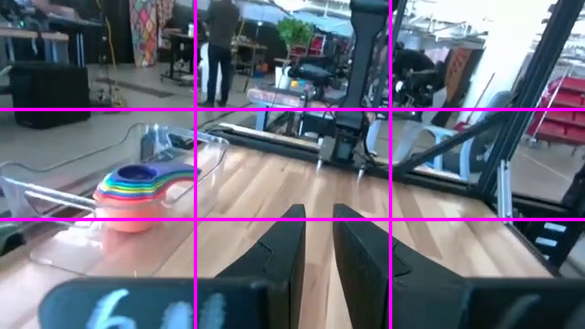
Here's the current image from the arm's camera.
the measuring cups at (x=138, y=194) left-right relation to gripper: left
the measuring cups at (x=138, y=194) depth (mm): 374
